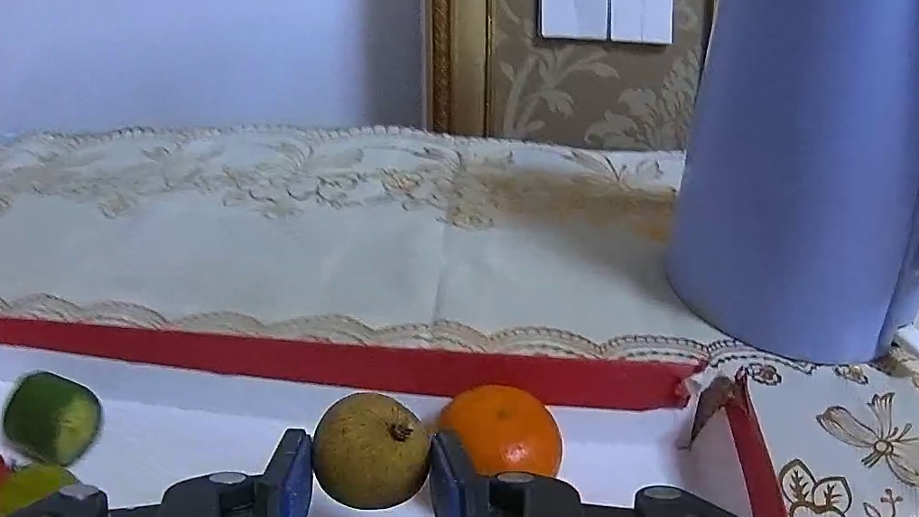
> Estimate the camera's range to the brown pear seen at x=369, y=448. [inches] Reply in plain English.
The range from the camera to the brown pear seen at x=369, y=448 is 4.9 in.
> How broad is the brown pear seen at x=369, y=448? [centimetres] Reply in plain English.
The estimated width of the brown pear seen at x=369, y=448 is 2.2 cm.
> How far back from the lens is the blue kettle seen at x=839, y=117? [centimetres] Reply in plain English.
The distance from the camera to the blue kettle seen at x=839, y=117 is 23.1 cm.
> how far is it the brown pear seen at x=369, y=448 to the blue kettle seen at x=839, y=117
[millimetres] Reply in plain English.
The vector from the brown pear seen at x=369, y=448 to the blue kettle seen at x=839, y=117 has a length of 248 mm.
